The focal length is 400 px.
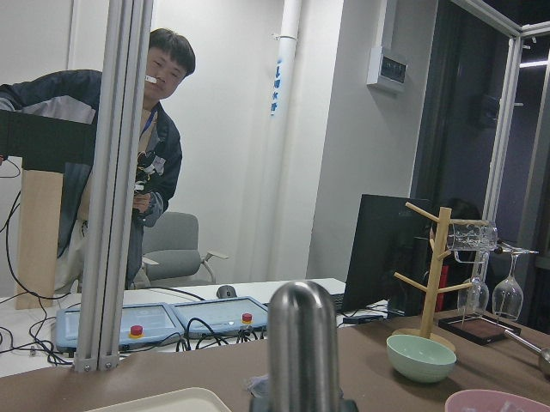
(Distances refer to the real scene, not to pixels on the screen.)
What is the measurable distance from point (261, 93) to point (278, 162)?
1.932 ft

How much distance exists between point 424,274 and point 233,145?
200.4 centimetres

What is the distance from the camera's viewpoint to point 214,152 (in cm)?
287.5

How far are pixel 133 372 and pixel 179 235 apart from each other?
206.3 cm

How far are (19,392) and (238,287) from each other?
103.6 centimetres

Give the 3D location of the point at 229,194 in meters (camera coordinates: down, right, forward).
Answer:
(-0.104, -0.347, 2.983)

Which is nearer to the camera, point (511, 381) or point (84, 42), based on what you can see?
point (511, 381)

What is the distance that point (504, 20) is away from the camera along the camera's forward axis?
1.205 metres

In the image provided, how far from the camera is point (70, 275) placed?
1.618 meters

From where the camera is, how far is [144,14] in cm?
64.8

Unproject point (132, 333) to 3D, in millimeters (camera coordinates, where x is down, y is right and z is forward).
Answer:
(306, -349, 977)

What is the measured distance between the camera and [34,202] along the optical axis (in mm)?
1116

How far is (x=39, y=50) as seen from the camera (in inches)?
89.39

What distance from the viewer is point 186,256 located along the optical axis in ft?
8.805

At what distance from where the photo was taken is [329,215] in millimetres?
2643

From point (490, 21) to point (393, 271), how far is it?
0.812m

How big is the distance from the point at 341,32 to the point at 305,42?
31.9 cm

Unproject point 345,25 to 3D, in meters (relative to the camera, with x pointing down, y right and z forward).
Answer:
(-1.149, 0.436, 2.505)

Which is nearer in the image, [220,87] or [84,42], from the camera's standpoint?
[84,42]

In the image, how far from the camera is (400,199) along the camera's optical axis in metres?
1.197

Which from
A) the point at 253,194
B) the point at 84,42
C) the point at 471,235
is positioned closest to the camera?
the point at 471,235

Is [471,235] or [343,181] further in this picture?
[343,181]

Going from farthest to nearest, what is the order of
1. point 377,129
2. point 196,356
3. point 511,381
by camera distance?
point 377,129
point 511,381
point 196,356
